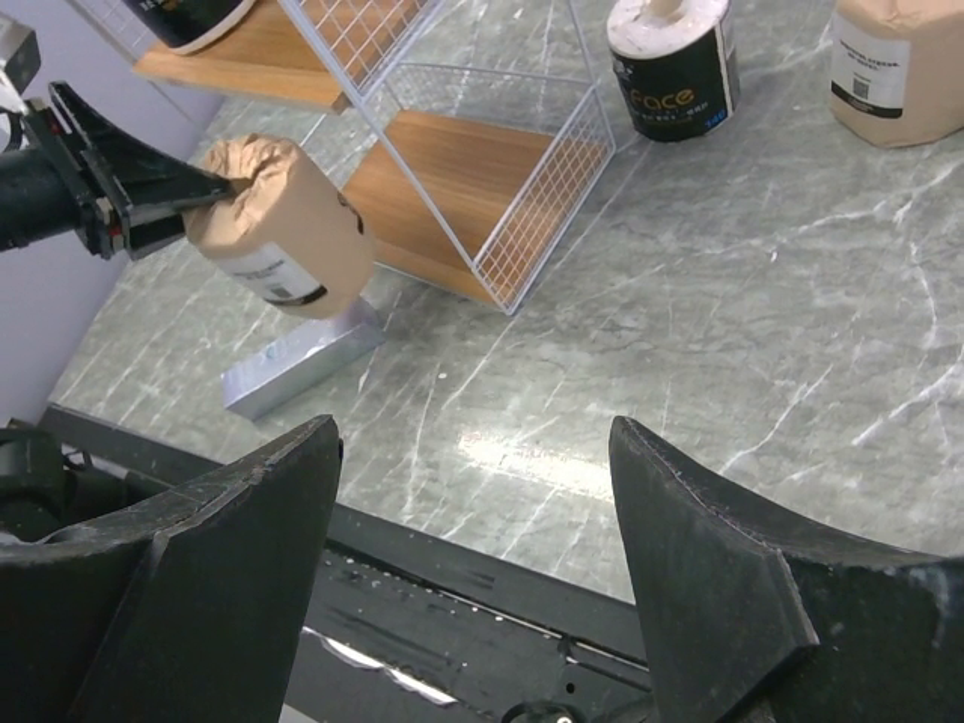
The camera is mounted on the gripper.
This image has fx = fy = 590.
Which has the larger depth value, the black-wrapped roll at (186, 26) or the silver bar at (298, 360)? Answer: The silver bar sits farther back.
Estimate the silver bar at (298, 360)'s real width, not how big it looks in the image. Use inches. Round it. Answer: I'd put it at 2 in.
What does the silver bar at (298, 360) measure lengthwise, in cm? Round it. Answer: My estimate is 17 cm.
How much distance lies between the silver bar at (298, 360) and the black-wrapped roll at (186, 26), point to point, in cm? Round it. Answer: Roughly 28 cm.
